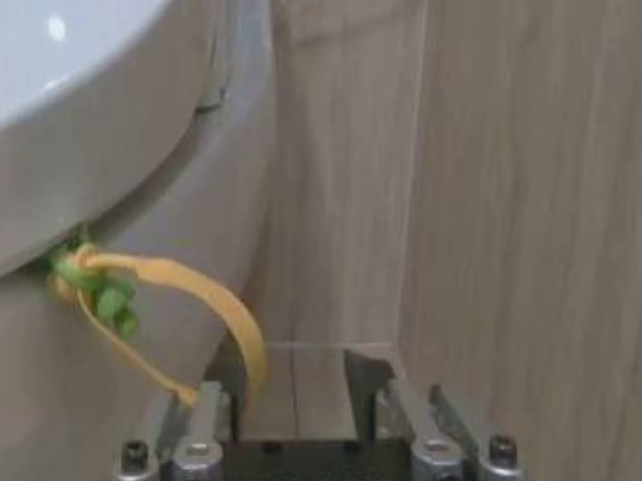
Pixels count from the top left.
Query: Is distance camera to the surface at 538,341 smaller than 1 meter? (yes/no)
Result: yes
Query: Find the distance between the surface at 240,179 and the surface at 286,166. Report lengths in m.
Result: Estimated: 0.42 meters.
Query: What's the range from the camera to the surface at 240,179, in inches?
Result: The camera is 18 inches from the surface at 240,179.
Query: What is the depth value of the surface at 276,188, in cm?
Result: 88 centimeters.
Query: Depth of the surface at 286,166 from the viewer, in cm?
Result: I'd say 88 centimeters.
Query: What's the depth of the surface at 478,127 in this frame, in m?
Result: It's 0.66 meters away.
